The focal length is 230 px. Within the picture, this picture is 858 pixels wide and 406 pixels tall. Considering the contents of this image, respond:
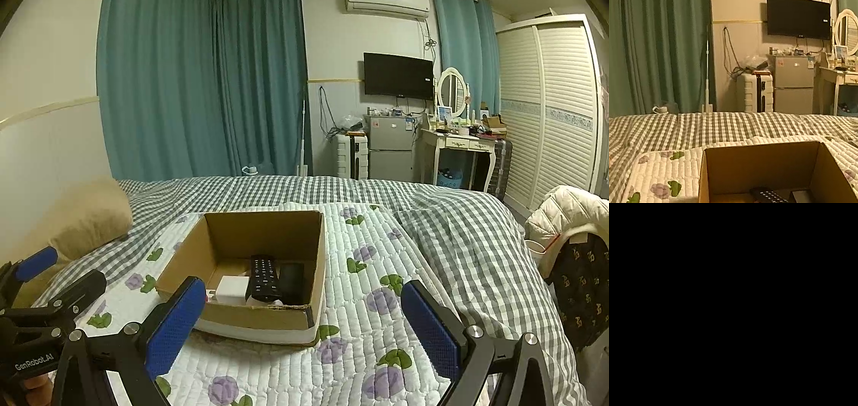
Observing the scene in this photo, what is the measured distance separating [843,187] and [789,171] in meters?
0.13

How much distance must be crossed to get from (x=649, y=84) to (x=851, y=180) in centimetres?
231.2

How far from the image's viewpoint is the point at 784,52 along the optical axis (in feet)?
7.22

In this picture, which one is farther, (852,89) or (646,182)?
(852,89)

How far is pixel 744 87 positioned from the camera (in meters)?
2.07

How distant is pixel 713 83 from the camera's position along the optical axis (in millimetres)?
2430

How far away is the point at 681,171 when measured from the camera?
483mm

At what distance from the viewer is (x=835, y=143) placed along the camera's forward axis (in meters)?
0.58

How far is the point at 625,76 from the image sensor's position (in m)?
2.22

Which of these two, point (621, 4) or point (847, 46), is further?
point (847, 46)

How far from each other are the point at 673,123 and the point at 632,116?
16.9 centimetres

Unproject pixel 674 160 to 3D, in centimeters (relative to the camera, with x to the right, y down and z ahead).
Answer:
(-14.1, 13.8, 52.3)

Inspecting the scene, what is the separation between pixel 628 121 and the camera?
716 millimetres

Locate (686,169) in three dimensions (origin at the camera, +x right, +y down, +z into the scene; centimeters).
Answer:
(-10.5, 14.9, 49.2)

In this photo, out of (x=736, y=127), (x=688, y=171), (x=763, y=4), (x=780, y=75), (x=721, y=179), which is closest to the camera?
(x=721, y=179)

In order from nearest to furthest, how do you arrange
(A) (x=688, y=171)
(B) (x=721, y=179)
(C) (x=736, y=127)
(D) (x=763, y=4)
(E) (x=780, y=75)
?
(B) (x=721, y=179), (A) (x=688, y=171), (C) (x=736, y=127), (E) (x=780, y=75), (D) (x=763, y=4)

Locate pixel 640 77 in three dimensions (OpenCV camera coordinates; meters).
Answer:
(-0.995, -0.291, 2.341)

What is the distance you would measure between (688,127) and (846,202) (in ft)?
1.67

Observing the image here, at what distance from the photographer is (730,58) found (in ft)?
7.83

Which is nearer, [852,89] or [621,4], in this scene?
[621,4]

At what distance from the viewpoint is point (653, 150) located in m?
0.56

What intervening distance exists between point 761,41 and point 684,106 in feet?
3.51

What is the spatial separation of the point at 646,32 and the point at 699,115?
1892mm
